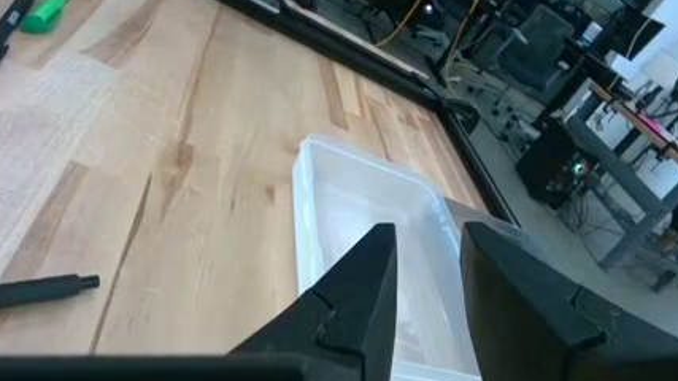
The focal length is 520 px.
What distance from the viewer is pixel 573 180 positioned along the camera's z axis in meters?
3.26

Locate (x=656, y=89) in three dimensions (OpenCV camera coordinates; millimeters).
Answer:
(2114, -668, 3218)

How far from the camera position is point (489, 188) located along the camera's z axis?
616 mm

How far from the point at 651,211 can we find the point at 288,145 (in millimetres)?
3029

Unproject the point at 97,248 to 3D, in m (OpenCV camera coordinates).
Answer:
(-0.121, 0.029, 0.277)

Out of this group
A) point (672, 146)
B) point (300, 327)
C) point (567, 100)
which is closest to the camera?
point (300, 327)

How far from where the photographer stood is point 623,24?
3.31 m

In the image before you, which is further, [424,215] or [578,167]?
[578,167]

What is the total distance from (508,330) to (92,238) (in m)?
0.25

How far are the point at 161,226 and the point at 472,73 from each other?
160.08 inches

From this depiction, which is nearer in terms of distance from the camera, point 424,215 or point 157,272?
point 157,272

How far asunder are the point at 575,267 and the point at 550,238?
21.5cm

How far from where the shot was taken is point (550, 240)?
2.91 metres

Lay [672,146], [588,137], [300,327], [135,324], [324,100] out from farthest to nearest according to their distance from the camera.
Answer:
[588,137] → [672,146] → [324,100] → [135,324] → [300,327]

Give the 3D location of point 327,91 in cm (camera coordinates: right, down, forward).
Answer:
(-1.2, -11.9, 61.8)

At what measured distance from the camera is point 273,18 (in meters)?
0.68

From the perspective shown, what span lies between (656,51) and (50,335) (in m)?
4.00

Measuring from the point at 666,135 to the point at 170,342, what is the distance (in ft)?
10.94

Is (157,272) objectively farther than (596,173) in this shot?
No

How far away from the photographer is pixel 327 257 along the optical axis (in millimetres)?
361

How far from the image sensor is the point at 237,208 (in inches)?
14.22

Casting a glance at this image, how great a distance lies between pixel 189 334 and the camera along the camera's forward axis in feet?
0.87

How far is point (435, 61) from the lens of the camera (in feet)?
13.40
